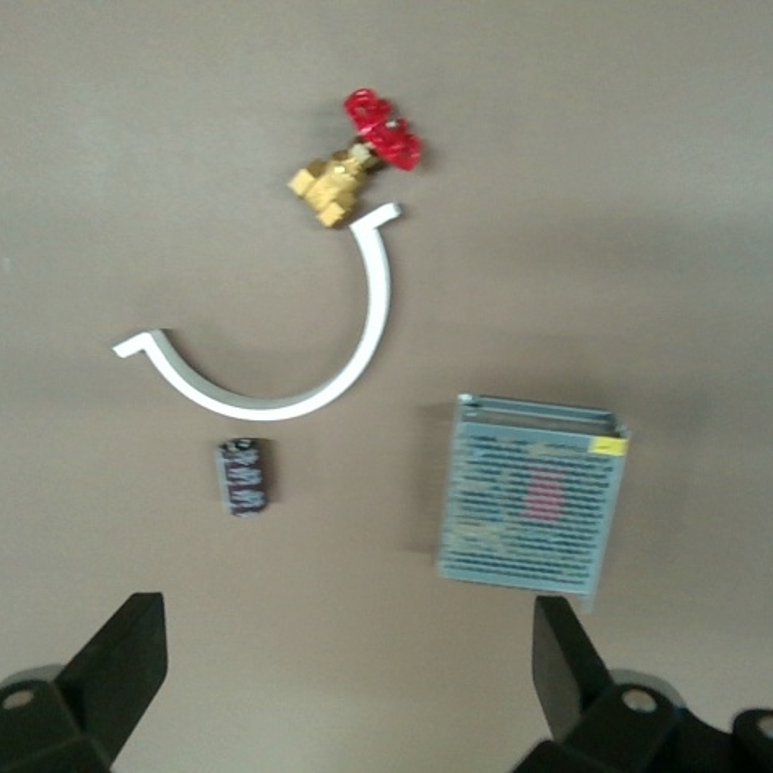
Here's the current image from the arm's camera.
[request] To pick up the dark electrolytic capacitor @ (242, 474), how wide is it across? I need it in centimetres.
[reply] Looks like 2.9 centimetres.
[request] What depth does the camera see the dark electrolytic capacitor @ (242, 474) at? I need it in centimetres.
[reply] Approximately 41.1 centimetres.
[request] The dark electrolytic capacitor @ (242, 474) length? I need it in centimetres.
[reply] I'd say 5.2 centimetres.
